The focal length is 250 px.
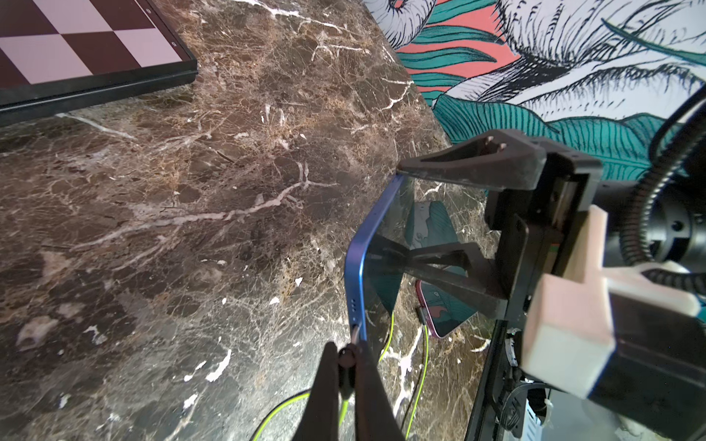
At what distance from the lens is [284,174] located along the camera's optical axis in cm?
26.9

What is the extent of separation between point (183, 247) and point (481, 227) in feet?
1.611

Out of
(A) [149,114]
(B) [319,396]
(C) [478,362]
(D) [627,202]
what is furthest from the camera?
(C) [478,362]

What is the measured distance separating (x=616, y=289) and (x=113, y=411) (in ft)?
0.854

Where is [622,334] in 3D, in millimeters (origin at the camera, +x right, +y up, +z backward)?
(93, -38, -83)

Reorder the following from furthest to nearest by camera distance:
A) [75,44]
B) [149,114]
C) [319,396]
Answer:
[149,114], [75,44], [319,396]

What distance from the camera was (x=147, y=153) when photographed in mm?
202

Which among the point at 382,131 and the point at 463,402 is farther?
the point at 382,131

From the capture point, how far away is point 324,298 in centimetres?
24.6

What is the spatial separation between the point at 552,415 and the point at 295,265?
483 mm

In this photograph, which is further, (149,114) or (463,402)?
(463,402)

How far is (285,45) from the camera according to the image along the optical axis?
13.53 inches

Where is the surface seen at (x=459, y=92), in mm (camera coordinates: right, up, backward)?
(256, 258, -563)

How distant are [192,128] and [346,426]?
0.287 metres

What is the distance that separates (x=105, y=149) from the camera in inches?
7.34

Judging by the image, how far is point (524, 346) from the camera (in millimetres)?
105

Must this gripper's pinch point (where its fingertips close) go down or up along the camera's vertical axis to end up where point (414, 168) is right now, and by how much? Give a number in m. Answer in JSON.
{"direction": "up", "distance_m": 0.078}

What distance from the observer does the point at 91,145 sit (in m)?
0.183

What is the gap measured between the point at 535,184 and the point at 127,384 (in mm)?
262

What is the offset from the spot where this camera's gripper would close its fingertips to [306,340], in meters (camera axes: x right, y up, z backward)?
(-0.037, -0.057, -0.127)

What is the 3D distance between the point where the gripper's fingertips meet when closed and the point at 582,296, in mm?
93

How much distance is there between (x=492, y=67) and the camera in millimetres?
508

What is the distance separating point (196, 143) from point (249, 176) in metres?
0.052

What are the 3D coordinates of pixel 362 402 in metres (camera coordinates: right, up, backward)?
(0.004, -0.047, -0.066)

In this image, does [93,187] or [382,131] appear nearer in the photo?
[93,187]

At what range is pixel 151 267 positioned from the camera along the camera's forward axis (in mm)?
178

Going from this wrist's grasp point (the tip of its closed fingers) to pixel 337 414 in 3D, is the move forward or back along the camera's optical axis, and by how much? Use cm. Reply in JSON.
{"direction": "back", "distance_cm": 3.1}
